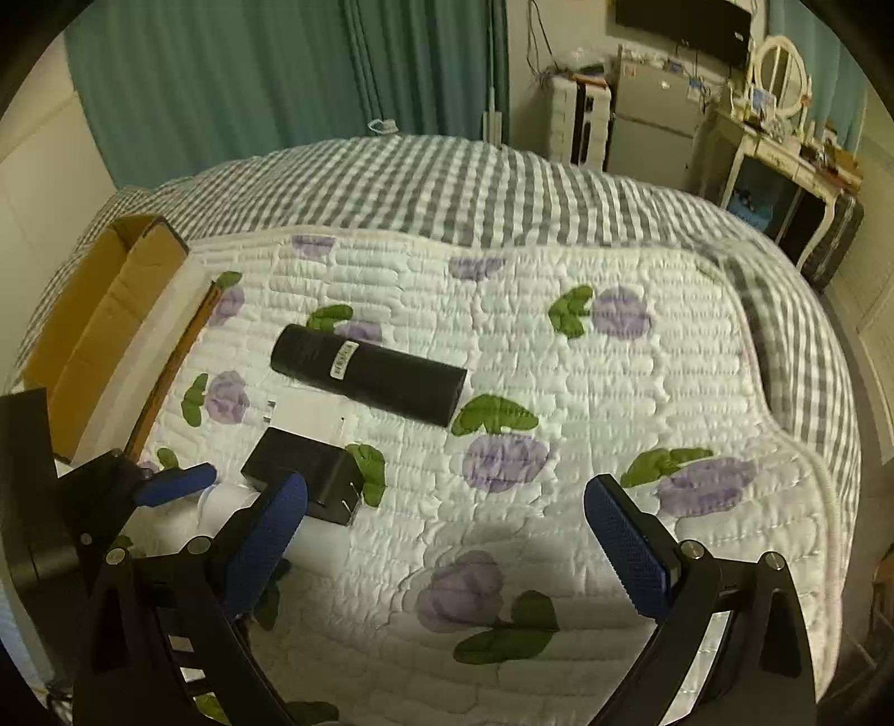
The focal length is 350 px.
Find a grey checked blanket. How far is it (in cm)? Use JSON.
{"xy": [447, 185], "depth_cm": 29.5}
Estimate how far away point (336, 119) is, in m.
1.491
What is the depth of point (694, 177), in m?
1.275
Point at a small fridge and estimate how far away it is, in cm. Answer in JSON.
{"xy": [654, 123], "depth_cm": 100.8}
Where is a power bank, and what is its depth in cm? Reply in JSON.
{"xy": [369, 375], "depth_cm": 22.3}
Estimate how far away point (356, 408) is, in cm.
22.4
